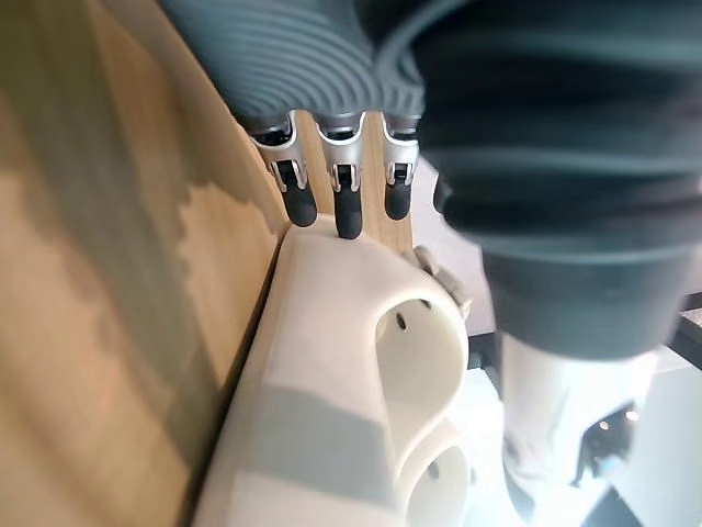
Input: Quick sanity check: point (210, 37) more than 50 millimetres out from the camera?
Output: Yep.
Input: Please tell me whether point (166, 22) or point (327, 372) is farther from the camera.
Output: point (327, 372)
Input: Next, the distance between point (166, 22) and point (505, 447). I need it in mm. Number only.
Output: 144
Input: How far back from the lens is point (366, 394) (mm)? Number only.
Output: 107
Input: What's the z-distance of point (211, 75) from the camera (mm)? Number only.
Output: 75
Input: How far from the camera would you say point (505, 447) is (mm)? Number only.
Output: 101
